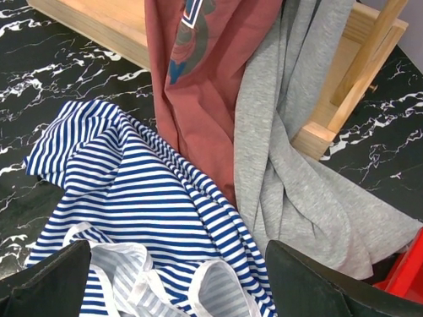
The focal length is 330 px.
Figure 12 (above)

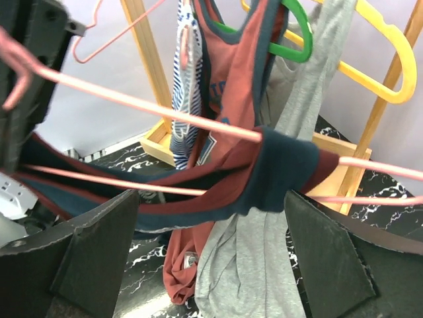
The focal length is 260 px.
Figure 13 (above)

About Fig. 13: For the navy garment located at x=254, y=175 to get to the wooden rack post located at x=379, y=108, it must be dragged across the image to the right.
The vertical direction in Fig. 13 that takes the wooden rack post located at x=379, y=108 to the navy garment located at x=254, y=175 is down.
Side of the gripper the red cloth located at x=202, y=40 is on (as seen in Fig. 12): right
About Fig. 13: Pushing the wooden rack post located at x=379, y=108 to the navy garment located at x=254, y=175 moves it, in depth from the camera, closer
